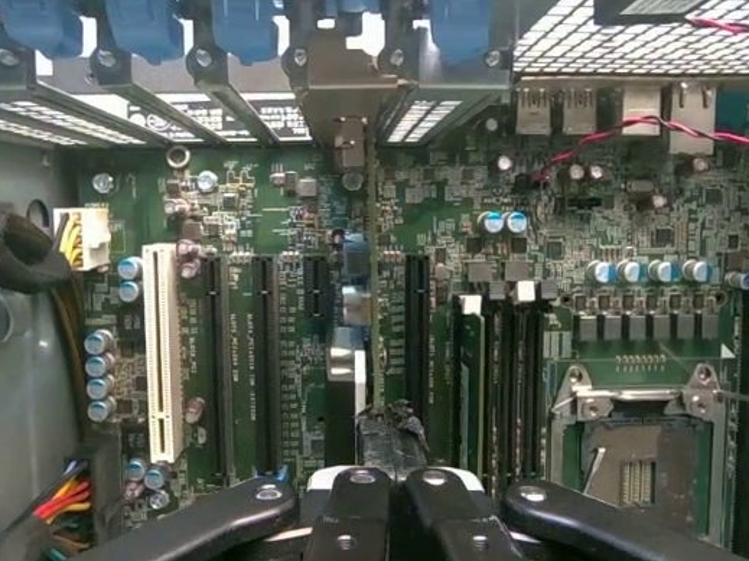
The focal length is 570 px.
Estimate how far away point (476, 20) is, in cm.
10.8
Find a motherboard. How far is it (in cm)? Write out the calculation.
Pixel: (544, 309)
Edges: (87, 308), (740, 327)
Apparent size = √((740 − 87)² + (327 − 308)²) = 653 px
Real size ≈ 27.3 cm
Distance = focal length × real size ÷ apparent size = 570 × 27.3 ÷ 653 = 23.8 cm
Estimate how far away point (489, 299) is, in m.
0.218
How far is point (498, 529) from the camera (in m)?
0.090
